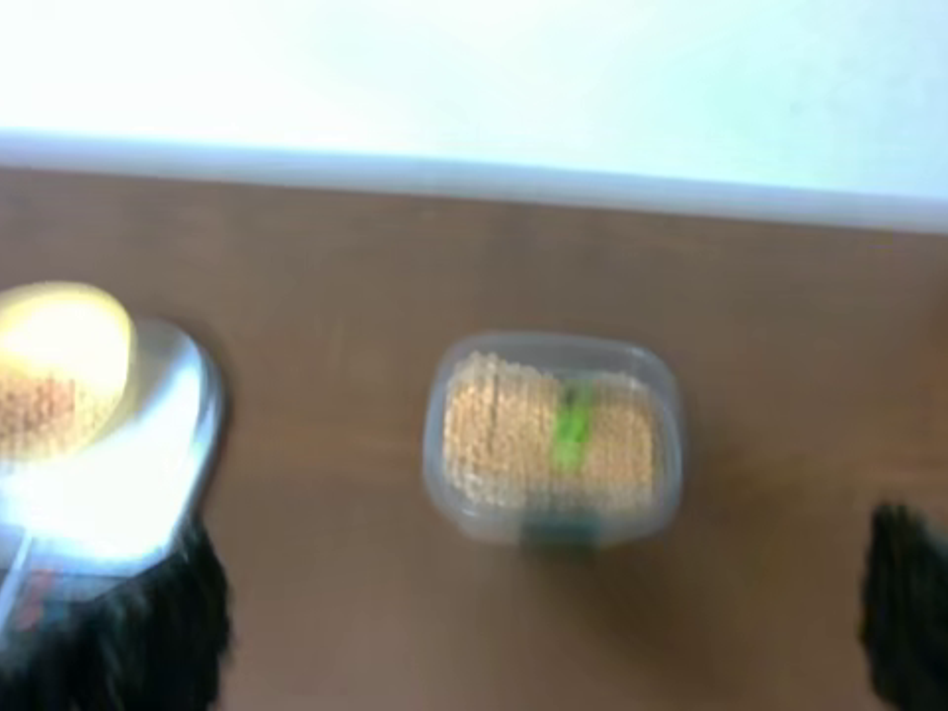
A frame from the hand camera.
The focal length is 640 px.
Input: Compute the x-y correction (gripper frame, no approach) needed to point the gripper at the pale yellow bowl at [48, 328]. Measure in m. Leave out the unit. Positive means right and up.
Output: -0.315, -0.086
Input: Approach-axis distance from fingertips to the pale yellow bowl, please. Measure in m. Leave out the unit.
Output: 0.306
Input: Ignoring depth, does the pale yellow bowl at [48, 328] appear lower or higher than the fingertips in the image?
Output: higher
